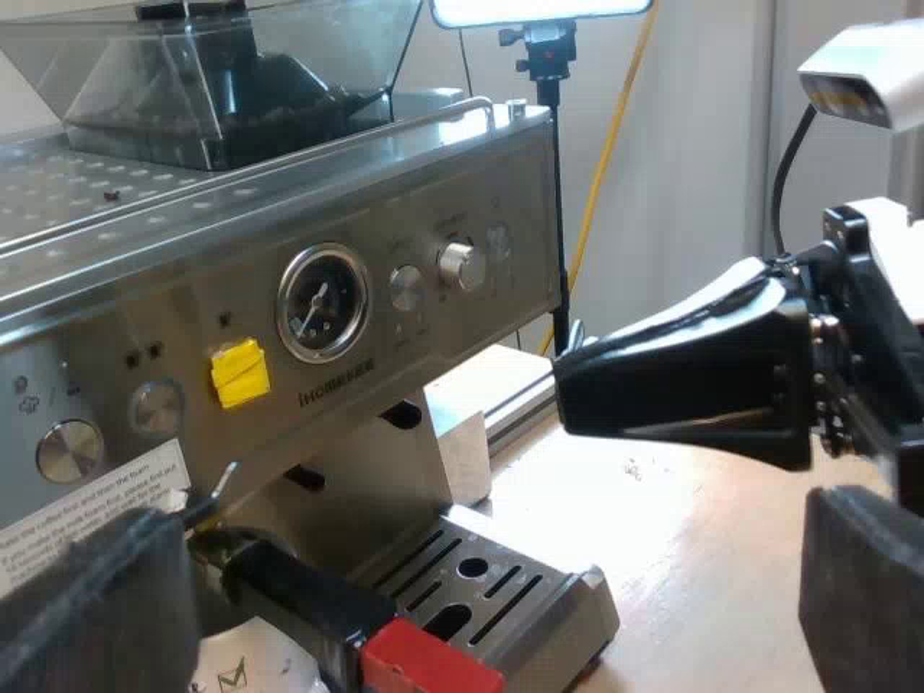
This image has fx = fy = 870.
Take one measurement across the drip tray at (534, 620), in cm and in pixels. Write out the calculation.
True size: about 13.6 cm
Opposite edges: (416, 531), (594, 659)
Size in pixels = sqrt((594 - 416)^2 + (659 - 531)^2) = 219 px
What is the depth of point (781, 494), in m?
0.666
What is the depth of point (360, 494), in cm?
51.9
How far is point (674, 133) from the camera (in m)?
1.444
